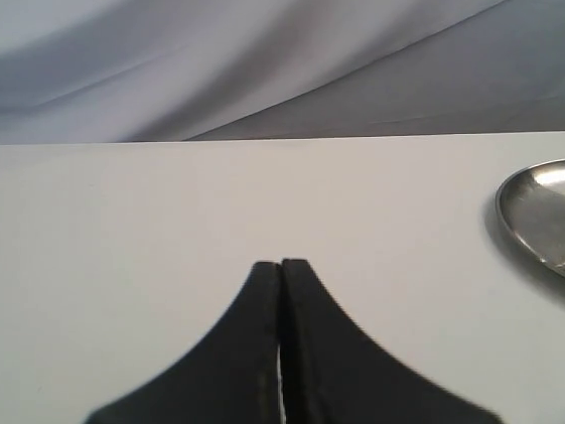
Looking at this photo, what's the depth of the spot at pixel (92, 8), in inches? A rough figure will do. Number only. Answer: 39
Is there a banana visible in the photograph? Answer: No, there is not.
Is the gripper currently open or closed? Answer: The gripper appears to be closed.
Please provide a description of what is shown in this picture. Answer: The picture shows a dark gripper above a plain white table, with a round, shiny metallic dish partly visible at the right edge and a grey, fabric-like backdrop behind.
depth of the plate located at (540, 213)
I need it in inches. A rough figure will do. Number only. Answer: 19
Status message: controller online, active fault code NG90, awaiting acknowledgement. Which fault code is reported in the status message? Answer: The reported fault code is NG90.
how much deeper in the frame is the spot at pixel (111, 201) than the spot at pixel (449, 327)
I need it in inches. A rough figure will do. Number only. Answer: 8
